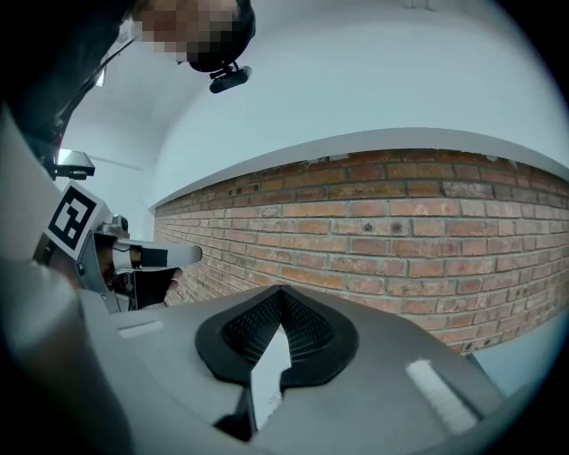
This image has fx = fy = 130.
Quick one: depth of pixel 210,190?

78.6 cm

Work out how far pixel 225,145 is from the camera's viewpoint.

50.9 cm

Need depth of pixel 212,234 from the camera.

73.2 cm

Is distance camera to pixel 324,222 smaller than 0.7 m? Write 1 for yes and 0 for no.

1

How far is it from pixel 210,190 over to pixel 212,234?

28.4 cm

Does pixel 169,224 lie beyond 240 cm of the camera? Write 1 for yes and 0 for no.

0

